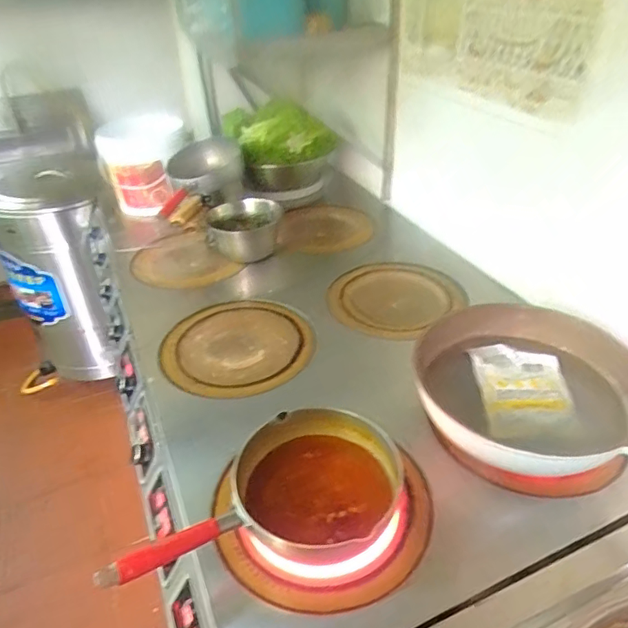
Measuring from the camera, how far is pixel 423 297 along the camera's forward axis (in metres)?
1.109

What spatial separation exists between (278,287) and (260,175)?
1.495 feet

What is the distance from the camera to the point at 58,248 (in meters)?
1.713

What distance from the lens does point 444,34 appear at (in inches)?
45.25

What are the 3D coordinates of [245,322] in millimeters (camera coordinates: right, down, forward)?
(-137, 17, 1033)

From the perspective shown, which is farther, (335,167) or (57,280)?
(57,280)

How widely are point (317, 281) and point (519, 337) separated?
1.517 feet

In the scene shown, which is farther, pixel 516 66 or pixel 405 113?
pixel 405 113

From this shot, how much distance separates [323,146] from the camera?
5.187 feet

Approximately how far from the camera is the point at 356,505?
64.4cm

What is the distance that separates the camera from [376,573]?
0.611 m

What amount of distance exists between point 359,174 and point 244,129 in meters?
0.372

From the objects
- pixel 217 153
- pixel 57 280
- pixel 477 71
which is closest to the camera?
pixel 477 71

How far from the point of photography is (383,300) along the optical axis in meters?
1.121

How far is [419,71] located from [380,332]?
700 mm

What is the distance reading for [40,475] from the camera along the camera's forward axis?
179.9 cm

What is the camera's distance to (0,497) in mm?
1755

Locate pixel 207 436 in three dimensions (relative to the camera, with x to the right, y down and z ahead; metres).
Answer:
(-0.185, 0.214, 0.896)

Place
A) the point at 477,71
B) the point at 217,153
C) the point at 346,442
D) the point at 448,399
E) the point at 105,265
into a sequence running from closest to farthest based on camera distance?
1. the point at 346,442
2. the point at 448,399
3. the point at 477,71
4. the point at 105,265
5. the point at 217,153

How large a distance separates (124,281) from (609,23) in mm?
1119

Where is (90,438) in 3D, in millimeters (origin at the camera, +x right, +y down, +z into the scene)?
(-823, 460, 1898)

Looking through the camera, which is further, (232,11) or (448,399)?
(232,11)

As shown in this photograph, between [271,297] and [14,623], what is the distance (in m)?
1.205
